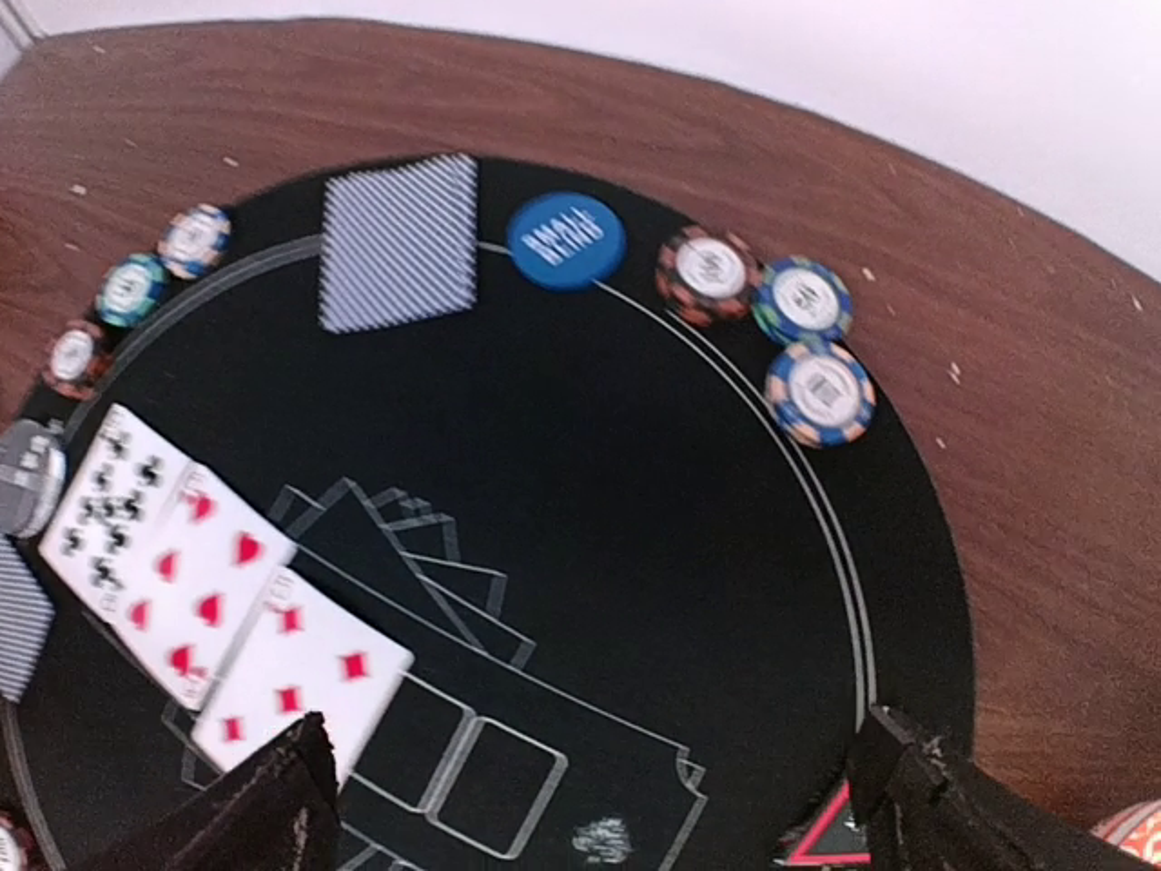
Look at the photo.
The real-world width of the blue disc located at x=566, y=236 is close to 1.9 inches.
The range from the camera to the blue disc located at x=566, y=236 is 9.9 inches.
